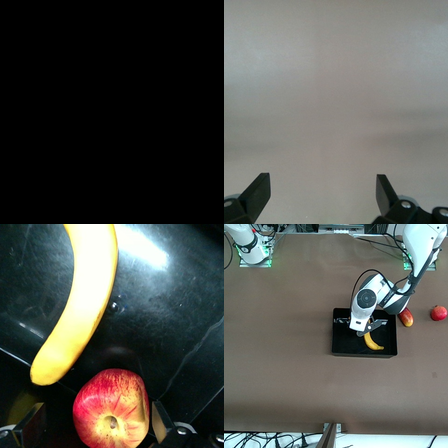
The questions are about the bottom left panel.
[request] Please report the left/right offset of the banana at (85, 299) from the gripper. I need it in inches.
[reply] 0.4in to the left
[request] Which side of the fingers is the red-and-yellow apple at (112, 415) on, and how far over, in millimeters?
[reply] 11mm to the right
